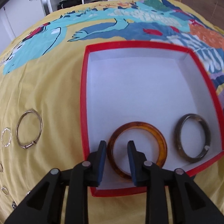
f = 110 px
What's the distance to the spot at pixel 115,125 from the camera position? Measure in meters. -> about 0.134 m
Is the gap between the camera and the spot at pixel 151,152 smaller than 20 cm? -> yes
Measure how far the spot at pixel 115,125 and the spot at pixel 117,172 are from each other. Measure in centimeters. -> about 5.9 cm
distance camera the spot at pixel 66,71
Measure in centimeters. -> about 17.5 cm
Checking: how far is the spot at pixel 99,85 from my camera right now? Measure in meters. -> about 0.156 m
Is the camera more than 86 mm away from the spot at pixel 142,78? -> yes
